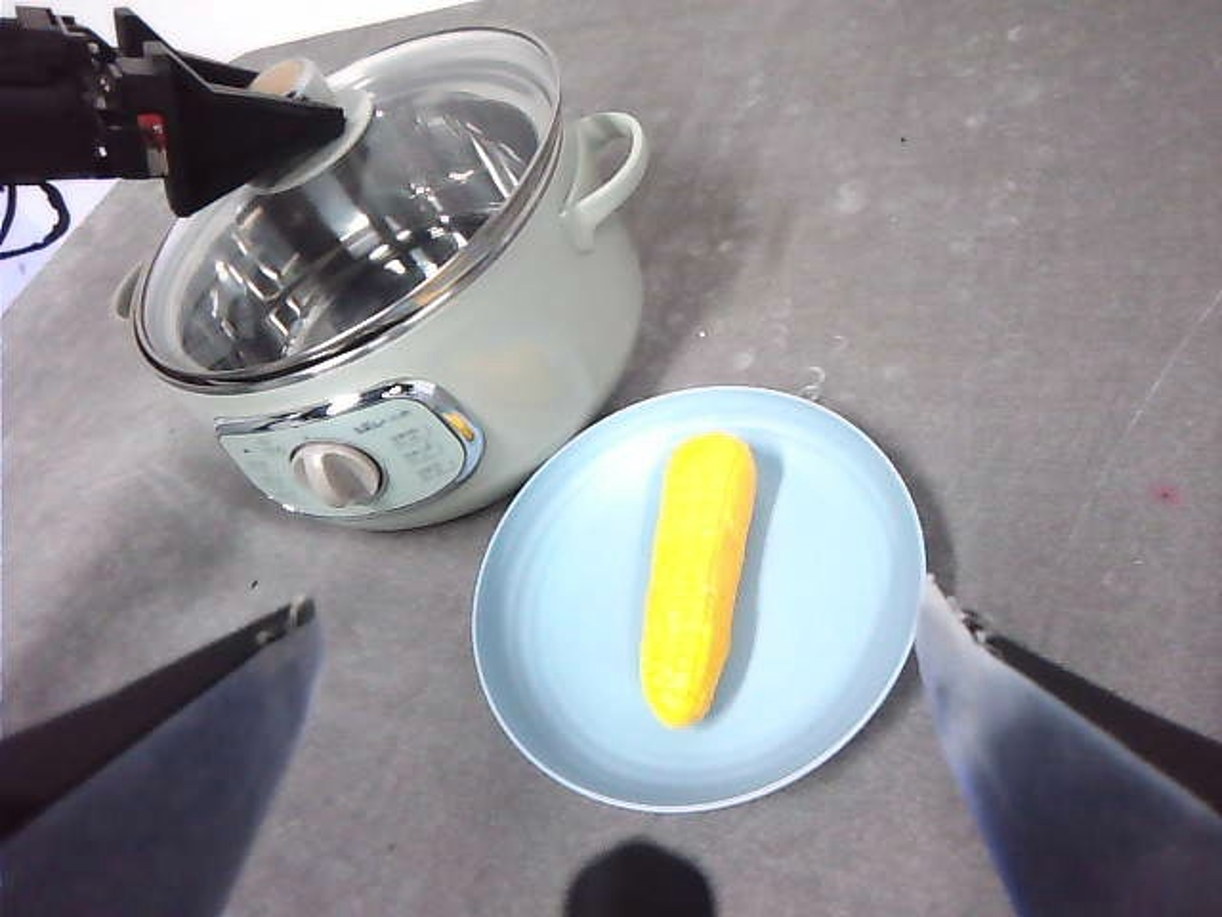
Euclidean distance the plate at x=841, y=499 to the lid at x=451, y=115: 30.9 cm
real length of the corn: 12.9 cm
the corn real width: 3.9 cm
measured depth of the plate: 38.4 cm
